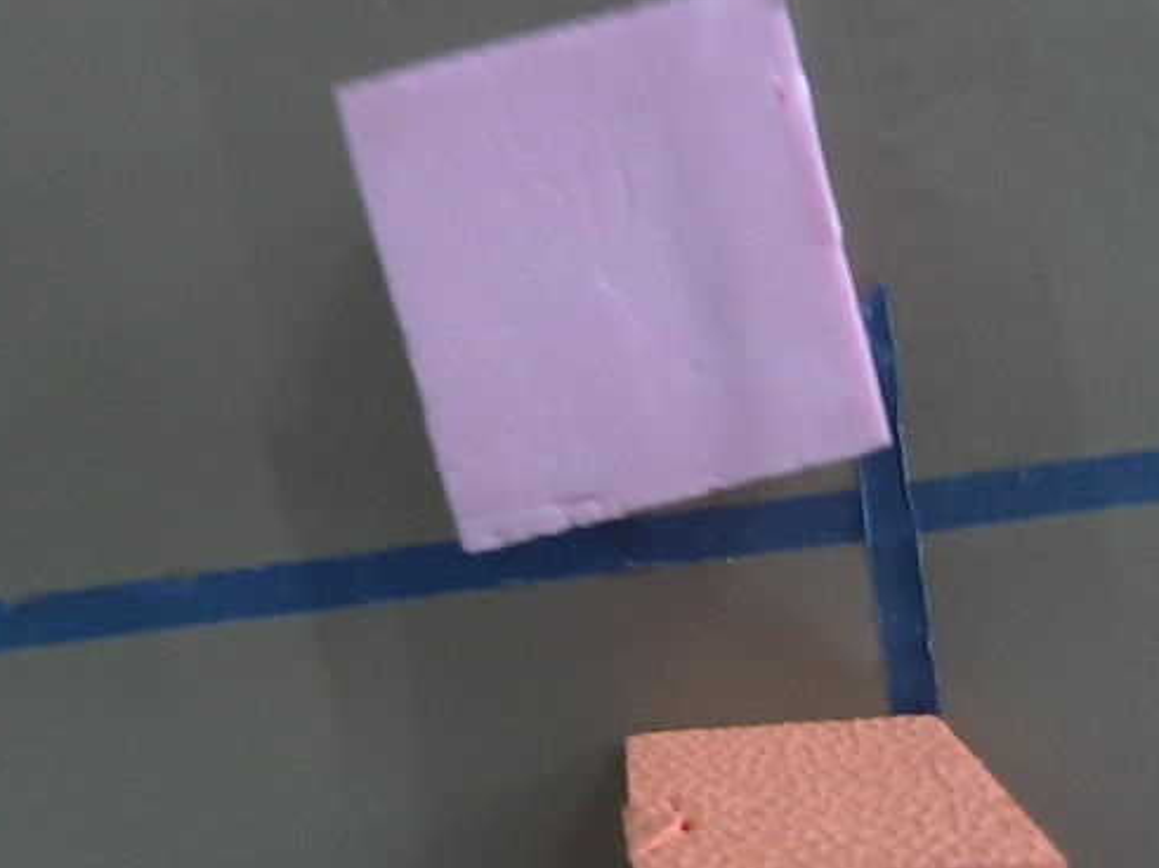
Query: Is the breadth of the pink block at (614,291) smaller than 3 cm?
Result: no
